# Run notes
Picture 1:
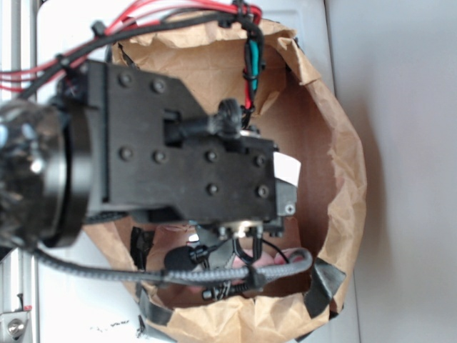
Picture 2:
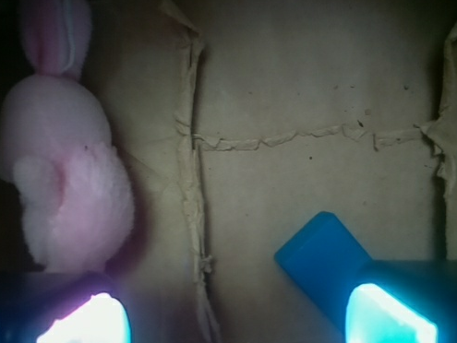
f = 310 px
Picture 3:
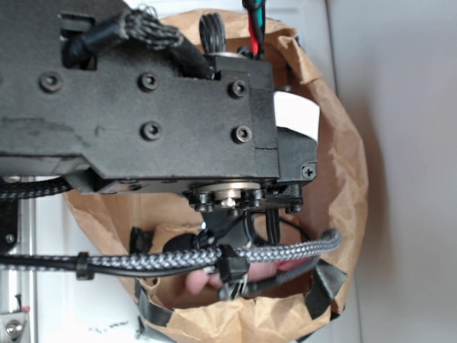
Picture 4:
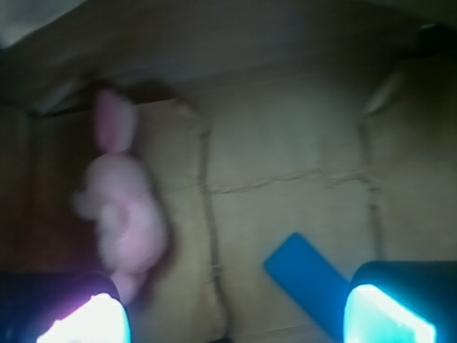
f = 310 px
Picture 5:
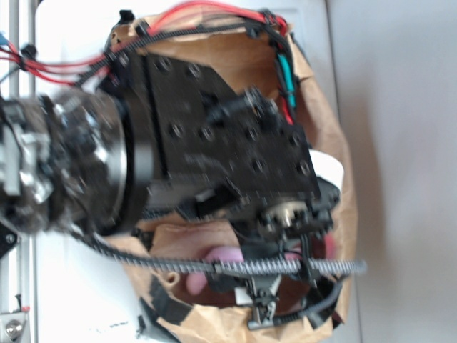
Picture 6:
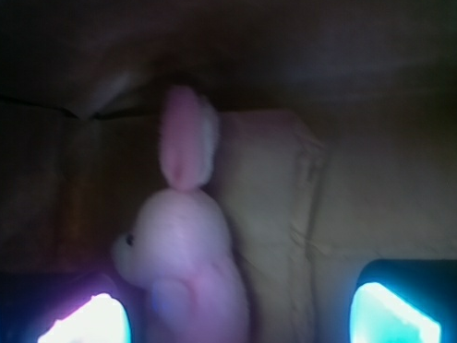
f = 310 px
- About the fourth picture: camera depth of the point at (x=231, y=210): 188 millimeters
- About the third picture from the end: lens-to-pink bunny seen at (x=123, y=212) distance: 148 millimeters
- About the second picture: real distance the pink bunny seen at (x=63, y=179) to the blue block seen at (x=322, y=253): 96 millimeters
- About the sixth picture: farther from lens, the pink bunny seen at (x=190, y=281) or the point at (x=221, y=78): the point at (x=221, y=78)
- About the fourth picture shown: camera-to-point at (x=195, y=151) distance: 184 millimeters
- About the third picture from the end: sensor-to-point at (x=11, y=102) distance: 144 millimeters
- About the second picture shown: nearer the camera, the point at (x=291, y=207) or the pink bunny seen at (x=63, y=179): the pink bunny seen at (x=63, y=179)
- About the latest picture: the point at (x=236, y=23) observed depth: 98 millimeters
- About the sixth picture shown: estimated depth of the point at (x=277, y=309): 117 millimeters
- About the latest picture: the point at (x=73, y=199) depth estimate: 121 millimeters
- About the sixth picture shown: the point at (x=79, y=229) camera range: 122 millimeters
